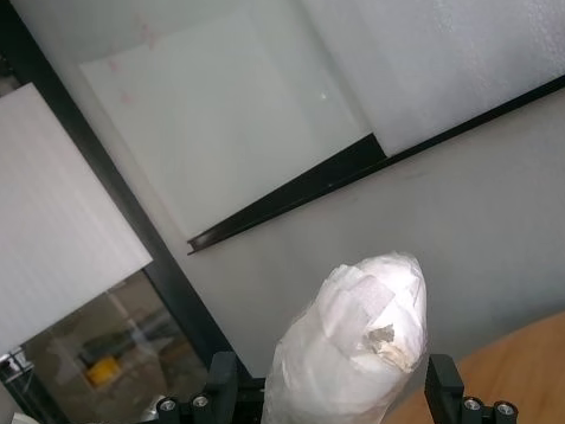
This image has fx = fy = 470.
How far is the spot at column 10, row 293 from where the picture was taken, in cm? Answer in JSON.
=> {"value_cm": 193}
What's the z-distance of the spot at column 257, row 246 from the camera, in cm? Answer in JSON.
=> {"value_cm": 137}
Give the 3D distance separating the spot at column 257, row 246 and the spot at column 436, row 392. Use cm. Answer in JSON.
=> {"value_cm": 122}
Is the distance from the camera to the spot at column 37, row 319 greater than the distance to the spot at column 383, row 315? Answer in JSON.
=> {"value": true}
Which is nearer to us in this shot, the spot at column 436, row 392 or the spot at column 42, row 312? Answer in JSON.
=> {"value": "spot at column 436, row 392"}
